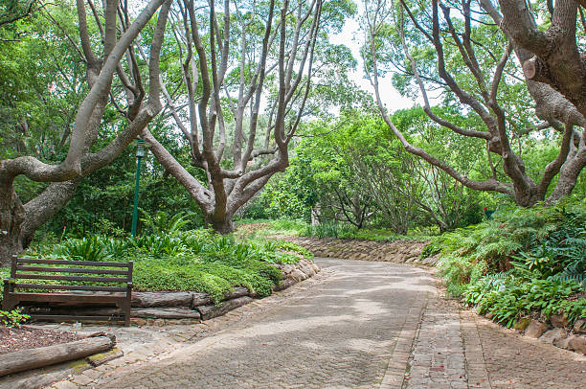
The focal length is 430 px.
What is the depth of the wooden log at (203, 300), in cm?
633.6
